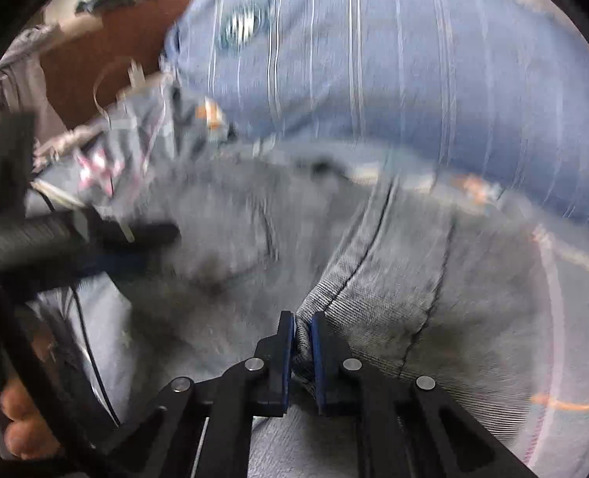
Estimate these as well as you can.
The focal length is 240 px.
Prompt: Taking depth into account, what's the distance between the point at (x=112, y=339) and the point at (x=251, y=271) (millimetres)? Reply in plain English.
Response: I get 163 millimeters.

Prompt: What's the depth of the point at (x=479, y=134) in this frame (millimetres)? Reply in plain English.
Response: It's roughly 284 millimeters from the lens.

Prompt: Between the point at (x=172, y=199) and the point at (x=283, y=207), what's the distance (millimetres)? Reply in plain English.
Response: Estimated: 115 millimeters.

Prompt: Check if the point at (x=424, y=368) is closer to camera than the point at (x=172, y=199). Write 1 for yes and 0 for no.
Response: 1

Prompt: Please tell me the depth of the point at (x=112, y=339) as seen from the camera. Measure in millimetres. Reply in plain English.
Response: 163 millimeters from the camera.

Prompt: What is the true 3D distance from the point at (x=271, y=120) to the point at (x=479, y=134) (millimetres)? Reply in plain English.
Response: About 391 millimeters apart.

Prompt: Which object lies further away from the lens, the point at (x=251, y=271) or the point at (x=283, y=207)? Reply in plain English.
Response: Probably the point at (x=283, y=207).

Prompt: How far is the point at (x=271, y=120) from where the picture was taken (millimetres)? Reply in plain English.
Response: Maybe 442 millimeters.

